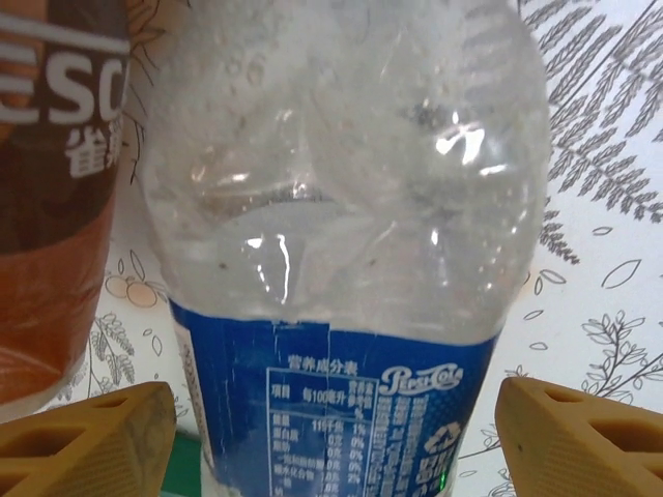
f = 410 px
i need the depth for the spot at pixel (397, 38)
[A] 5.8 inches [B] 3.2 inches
B
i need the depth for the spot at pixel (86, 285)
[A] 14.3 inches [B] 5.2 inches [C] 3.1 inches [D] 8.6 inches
C
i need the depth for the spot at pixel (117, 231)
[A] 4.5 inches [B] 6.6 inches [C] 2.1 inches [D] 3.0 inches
A
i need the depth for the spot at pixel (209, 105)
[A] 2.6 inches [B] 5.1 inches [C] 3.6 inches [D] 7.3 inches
C
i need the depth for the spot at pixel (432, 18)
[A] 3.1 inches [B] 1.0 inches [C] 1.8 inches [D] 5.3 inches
A
